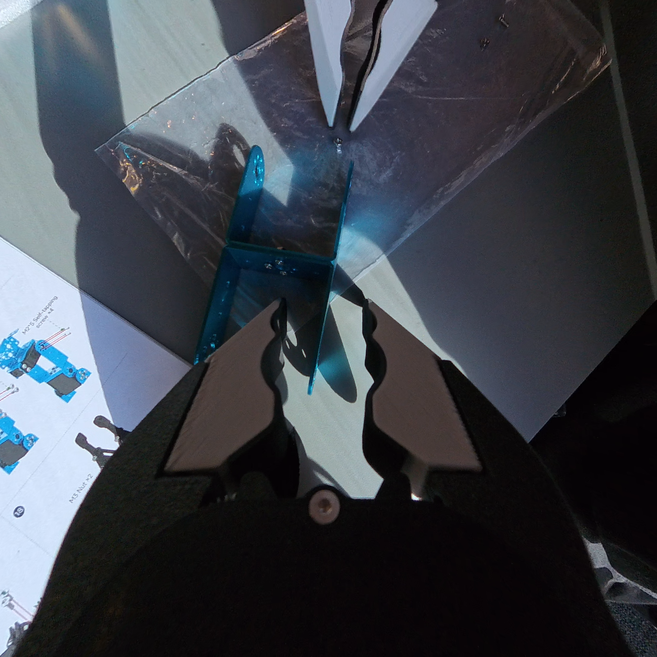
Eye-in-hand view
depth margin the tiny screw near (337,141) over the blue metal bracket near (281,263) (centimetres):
3.6
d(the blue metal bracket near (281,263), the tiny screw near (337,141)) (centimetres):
9.8
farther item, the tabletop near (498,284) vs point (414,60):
point (414,60)
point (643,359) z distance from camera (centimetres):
15.9
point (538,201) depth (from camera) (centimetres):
16.9
